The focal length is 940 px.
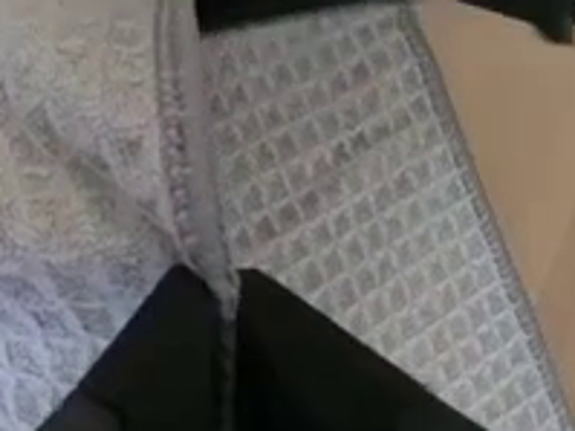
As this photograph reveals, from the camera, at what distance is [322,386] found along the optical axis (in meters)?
0.081

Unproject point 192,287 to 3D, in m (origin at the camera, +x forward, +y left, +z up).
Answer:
(0.104, 0.011, -0.008)

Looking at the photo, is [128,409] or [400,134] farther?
[400,134]

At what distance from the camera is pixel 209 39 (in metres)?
0.216

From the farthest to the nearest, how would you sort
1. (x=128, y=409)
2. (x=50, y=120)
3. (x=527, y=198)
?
(x=527, y=198), (x=50, y=120), (x=128, y=409)

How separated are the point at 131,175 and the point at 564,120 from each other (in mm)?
141

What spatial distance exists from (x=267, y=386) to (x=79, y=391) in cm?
1.6

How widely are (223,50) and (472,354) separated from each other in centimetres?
10.0

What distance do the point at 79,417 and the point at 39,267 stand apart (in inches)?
4.34

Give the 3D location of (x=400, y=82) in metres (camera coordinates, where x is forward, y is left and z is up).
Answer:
(0.244, -0.027, 0.034)

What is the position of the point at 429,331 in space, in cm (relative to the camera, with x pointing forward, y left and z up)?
(24.4, -3.3, -2.8)

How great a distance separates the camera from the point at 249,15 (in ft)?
0.583

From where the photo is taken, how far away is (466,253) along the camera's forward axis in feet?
0.827

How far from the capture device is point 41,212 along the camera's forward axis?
17.7cm

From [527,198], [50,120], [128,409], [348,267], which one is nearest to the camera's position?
[128,409]

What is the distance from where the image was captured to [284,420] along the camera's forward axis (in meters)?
0.074

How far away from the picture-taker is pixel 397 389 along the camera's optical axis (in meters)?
0.081

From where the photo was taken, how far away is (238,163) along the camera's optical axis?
0.217m

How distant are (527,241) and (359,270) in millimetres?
55

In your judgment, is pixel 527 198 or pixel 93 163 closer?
pixel 93 163

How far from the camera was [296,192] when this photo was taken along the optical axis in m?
0.226

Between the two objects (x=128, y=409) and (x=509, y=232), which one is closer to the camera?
(x=128, y=409)

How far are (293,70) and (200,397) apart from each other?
158mm
